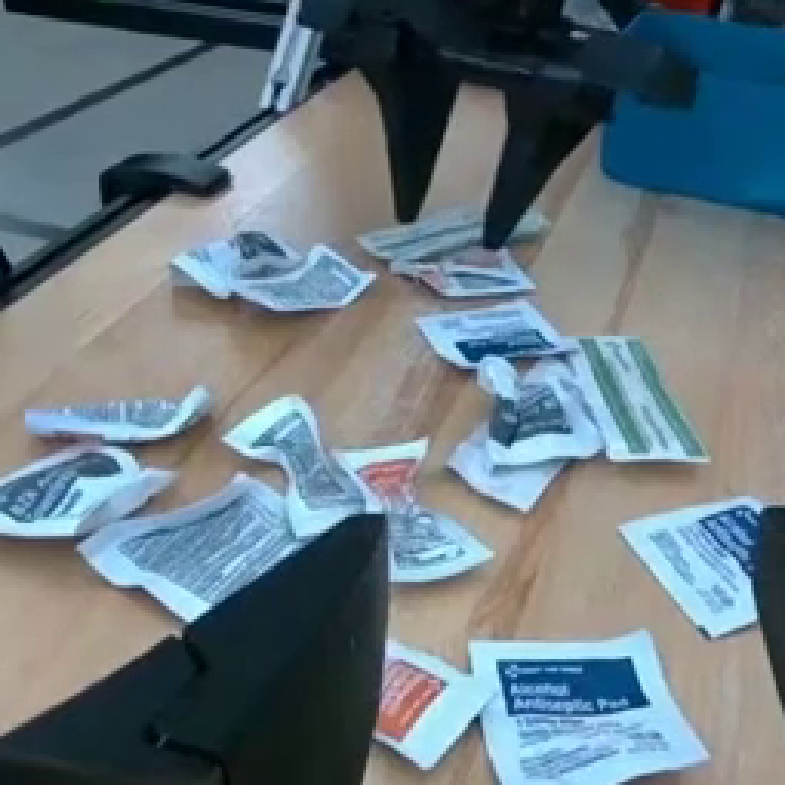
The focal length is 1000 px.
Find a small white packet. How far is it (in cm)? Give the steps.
Location: (586, 728)
Opposite edges: (485, 724), (678, 713)
Size in pixels = √((678 − 485)² + (724 − 713)²) = 193 px
Actual size ≈ 4.9 cm
Distance = focal length × actual size / size in pixels = 1000 × 4.9 / 193 = 25.4 cm
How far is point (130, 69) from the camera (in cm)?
304.6
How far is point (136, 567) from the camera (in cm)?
27.3
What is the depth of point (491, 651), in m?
0.26
